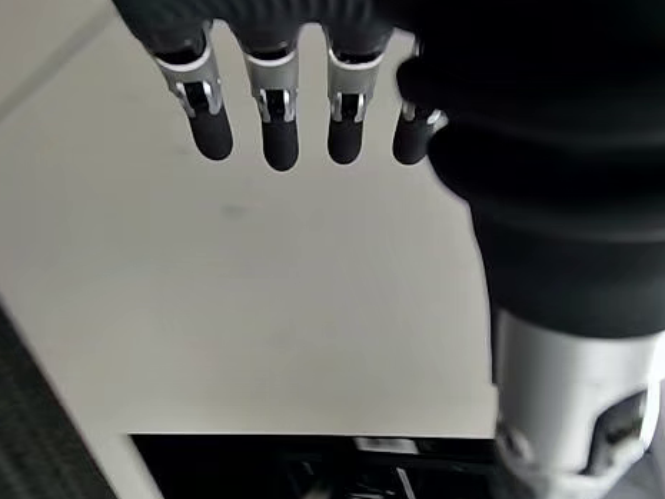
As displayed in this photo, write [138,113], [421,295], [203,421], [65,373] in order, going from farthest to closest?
[65,373] → [203,421] → [138,113] → [421,295]

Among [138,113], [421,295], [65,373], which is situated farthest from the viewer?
[65,373]

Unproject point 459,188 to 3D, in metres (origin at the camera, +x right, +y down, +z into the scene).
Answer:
(0.019, -0.009, 0.068)

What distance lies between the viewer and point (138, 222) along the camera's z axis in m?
0.445

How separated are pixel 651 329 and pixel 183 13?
0.090 metres

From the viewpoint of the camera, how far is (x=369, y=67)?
5.32 inches

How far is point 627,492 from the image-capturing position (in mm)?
300

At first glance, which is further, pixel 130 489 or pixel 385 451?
pixel 130 489

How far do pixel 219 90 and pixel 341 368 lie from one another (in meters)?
0.291

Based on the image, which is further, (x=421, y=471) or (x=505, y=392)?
(x=421, y=471)

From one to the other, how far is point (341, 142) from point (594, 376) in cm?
12.6

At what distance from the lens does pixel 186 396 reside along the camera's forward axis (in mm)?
523

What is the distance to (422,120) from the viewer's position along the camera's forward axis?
0.144m

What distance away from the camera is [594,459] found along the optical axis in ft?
0.269

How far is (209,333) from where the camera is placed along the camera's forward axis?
460 mm

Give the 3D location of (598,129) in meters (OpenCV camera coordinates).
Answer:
(0.030, -0.014, 0.050)

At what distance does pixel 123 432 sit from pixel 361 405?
0.407 m

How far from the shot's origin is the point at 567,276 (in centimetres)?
6.3

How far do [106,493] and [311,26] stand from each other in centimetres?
72.2

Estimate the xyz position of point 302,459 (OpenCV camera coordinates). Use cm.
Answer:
(-3.2, 21.7, 46.2)

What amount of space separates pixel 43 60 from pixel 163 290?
24.1 cm

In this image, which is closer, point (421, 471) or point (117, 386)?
point (421, 471)

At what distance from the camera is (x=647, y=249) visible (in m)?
0.057
